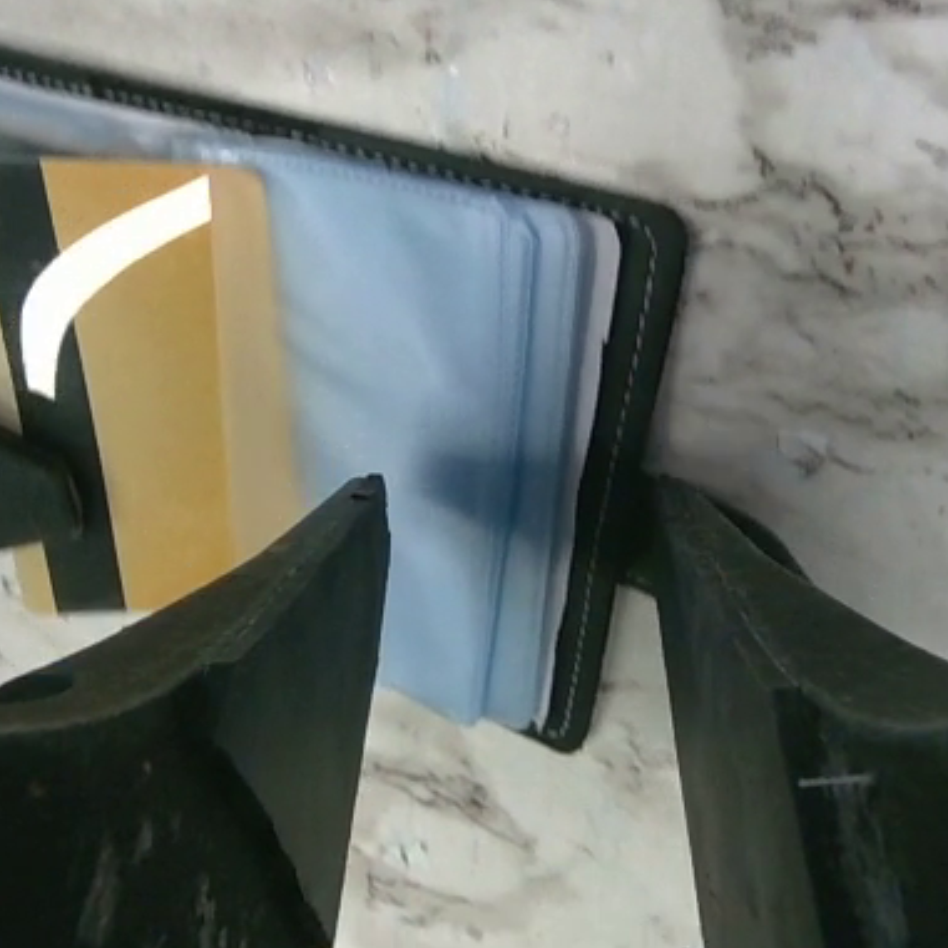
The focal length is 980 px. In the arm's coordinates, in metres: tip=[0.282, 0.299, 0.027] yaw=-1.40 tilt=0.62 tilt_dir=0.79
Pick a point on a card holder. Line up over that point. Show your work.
Card holder: at (78, 105)
Going straight down, the gripper lands at: (529, 492)
Offset right in the picture: about -0.086 m
Offset up in the picture: about 0.056 m
Picture right, in the arm's axes = (cos(yaw), sin(yaw)) = (cos(-1.40), sin(-1.40)) = (0.170, -0.985)
Picture up, in the arm's axes = (-sin(yaw), cos(yaw)) = (0.985, 0.170)
Move = offset right * picture right + offset up * picture up = -0.086 * (0.170, -0.985) + 0.056 * (0.985, 0.170) = (0.041, 0.094) m
Goal = tip + move = (0.282, 0.299) + (0.041, 0.094) = (0.323, 0.393) m
Length of the move = sqrt(0.041^2 + 0.094^2) = 0.103 m
Lined up to begin with (within 0.02 m)? 0.103 >= 0.02, so no
